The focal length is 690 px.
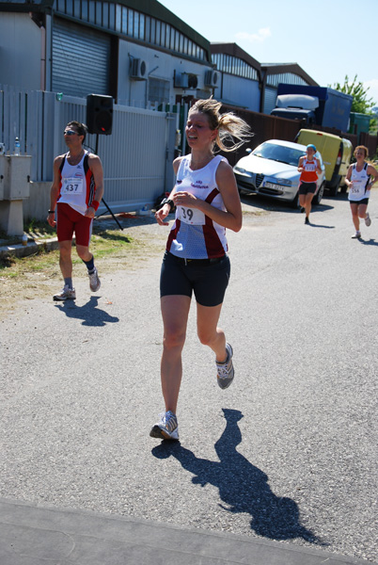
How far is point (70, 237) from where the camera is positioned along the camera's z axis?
8016mm

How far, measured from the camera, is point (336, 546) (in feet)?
10.7

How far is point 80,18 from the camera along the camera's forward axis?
21547 mm

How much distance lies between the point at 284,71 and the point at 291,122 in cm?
2137

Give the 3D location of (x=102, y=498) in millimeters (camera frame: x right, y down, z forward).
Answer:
(-440, 1103, 3533)

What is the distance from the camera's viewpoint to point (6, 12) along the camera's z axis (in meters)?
19.7

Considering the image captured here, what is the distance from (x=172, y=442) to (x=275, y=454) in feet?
2.08

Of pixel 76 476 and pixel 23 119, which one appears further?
pixel 23 119

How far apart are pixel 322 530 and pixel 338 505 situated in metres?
0.28

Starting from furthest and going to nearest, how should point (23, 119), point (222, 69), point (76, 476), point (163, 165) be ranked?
point (222, 69) → point (163, 165) → point (23, 119) → point (76, 476)

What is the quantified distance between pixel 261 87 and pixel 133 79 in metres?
21.4

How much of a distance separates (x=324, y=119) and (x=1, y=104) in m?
23.4

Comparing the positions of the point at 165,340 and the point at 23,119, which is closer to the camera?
the point at 165,340

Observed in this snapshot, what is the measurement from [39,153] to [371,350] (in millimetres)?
8355

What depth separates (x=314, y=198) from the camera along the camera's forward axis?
866 inches

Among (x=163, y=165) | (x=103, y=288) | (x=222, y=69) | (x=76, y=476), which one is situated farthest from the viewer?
(x=222, y=69)

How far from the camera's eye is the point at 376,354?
21.3 ft

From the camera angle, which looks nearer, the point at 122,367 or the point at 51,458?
the point at 51,458

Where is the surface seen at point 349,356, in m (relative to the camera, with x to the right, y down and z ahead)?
(1.48, 0.68, 6.38)

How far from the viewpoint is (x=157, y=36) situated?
26375 millimetres

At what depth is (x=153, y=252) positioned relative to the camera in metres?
11.9

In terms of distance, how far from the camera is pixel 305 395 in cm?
526

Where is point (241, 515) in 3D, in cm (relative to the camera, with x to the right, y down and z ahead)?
(26, 117, 347)
